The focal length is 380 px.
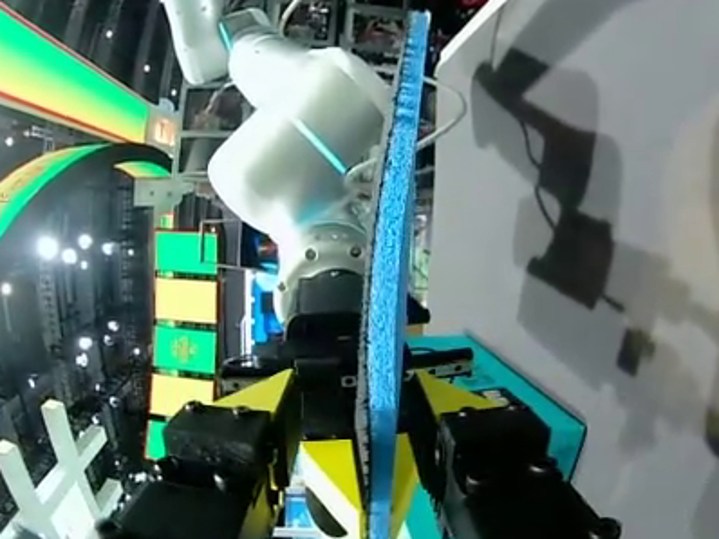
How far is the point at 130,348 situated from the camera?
6191 mm

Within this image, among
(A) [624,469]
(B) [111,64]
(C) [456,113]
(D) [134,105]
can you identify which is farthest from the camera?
(D) [134,105]

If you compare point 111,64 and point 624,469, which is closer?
point 624,469

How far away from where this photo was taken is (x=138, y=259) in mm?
6212

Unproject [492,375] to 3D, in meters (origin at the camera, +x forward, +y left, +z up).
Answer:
(0.513, -0.189, -0.155)

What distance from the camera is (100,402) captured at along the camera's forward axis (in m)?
5.233

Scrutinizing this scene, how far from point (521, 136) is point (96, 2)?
20.124 ft

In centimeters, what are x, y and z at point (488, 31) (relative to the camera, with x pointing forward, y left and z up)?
(58.3, -24.1, 43.9)

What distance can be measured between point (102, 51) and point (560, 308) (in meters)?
6.342

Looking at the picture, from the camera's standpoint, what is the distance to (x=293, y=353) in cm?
19.5

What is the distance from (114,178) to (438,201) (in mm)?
6272

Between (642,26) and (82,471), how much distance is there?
22.068 ft

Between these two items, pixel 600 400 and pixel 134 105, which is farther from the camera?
pixel 134 105

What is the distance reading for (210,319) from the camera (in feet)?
22.062

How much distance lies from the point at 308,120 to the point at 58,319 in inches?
238.49

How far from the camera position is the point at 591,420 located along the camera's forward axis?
1.139 ft

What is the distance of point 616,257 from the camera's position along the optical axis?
1.083 ft

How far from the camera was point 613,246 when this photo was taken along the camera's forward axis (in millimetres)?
334

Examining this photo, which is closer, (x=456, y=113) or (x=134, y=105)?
(x=456, y=113)

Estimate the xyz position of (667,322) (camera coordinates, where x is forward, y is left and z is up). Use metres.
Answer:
(0.257, -0.272, -0.056)

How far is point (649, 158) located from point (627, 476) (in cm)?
31.7

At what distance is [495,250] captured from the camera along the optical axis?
0.603 m

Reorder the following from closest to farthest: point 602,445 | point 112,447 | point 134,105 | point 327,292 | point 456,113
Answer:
point 327,292 < point 602,445 < point 456,113 < point 134,105 < point 112,447
